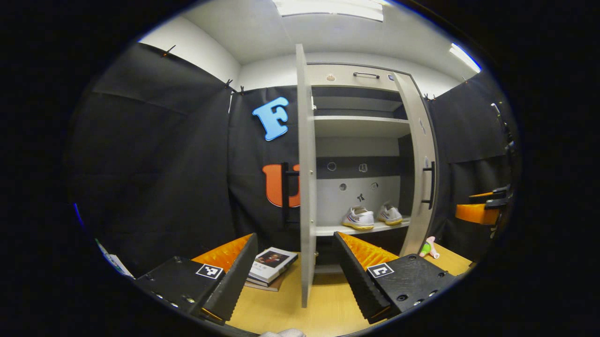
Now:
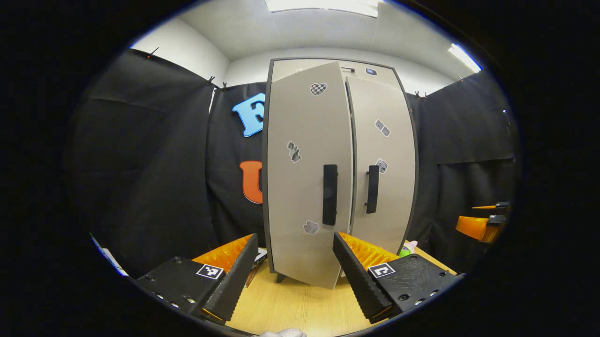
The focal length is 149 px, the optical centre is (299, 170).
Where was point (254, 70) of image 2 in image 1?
[270, 75]
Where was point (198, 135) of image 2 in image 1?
[219, 138]
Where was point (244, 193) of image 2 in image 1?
[267, 196]
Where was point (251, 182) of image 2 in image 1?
[275, 186]
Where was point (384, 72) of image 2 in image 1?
[403, 78]
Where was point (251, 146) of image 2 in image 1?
[274, 150]
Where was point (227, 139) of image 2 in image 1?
[248, 143]
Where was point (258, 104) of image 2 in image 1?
[278, 108]
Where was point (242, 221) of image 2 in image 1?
[265, 225]
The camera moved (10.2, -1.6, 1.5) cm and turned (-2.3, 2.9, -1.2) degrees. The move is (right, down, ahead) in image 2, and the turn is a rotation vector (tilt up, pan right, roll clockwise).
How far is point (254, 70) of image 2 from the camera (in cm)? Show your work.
Match in image 1: (270, 75)
Lens distortion: too large to triangulate
Depth ≈ 114.4 cm
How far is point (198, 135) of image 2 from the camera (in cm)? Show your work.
Match in image 1: (219, 138)
Lens distortion: too large to triangulate
Depth ≈ 76.3 cm
